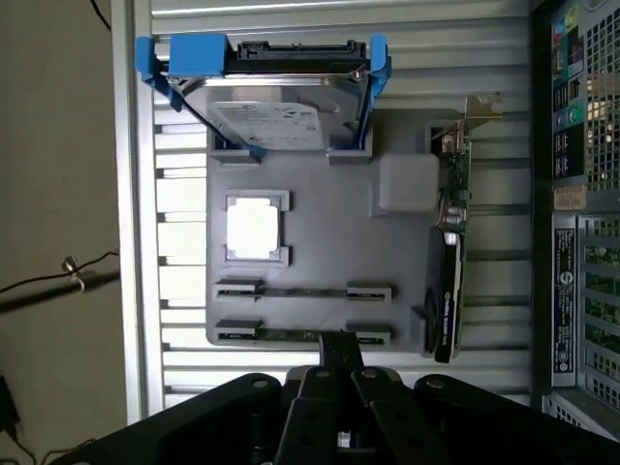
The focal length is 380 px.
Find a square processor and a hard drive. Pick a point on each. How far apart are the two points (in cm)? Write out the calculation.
Square processor: pixel (257, 230), depth ≈ 31.7 cm
Hard drive: pixel (282, 120), depth ≈ 23.9 cm
Offset in the image plane ≈ 7.2 cm
Depth offset = 31.7 − 23.9 = 7.8 cm
Total distance = √(offset in the image plane² + depth offset²) = √(7.2² + 7.8²) = 10.6 cm
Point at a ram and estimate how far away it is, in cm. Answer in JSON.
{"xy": [286, 335], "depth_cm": 31.9}
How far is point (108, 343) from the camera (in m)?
1.231
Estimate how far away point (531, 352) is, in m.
0.316
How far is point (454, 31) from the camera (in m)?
0.322
